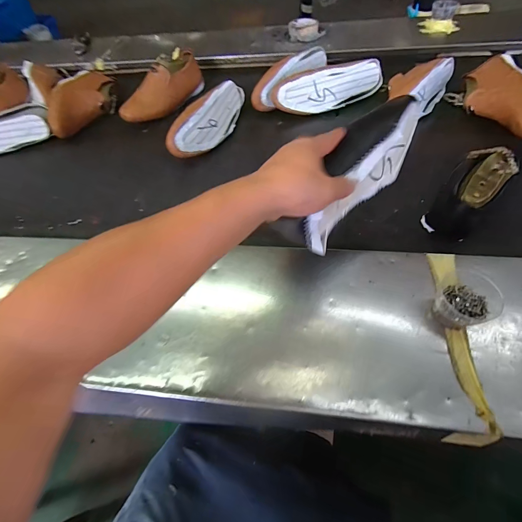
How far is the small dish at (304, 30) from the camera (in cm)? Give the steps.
Opposite edges: (287, 31), (325, 31)
Real size across the line of sight: about 11.2 cm
Apparent size = 325 - 287 = 38 px
Focal length: about 300 px
Distance from the camera = focal length * real size / apparent size = 300 * 11.2 / 38 = 88.4 cm
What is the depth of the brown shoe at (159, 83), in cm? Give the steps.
Opposite edges: (120, 117), (196, 62)
Real size across the line of sight: about 23.5 cm
Apparent size = sqrt((196 - 120)^2 + (117 - 62)^2) = 94 px
Distance from the camera = focal length * real size / apparent size = 300 * 23.5 / 94 = 75.0 cm
